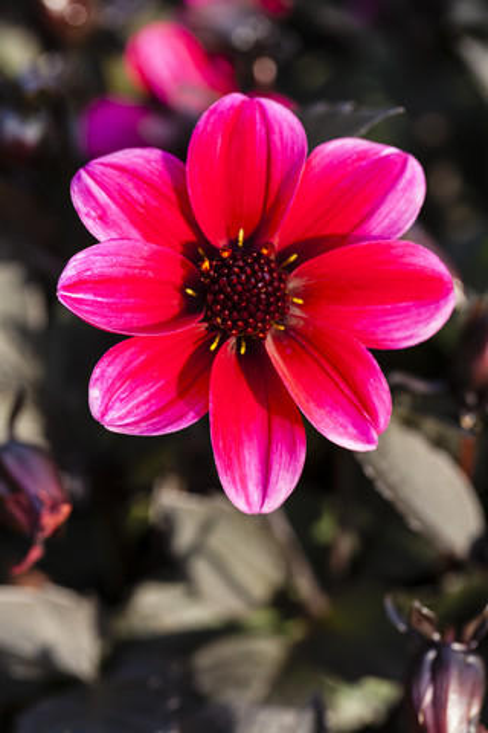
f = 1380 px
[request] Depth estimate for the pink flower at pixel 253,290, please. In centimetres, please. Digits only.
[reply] 29.2
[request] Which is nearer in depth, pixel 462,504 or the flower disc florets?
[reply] flower disc florets
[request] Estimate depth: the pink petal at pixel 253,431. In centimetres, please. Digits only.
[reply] 28.2
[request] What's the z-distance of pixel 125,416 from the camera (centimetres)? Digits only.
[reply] 27.8
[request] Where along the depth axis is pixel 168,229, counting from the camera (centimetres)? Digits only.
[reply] 29.0
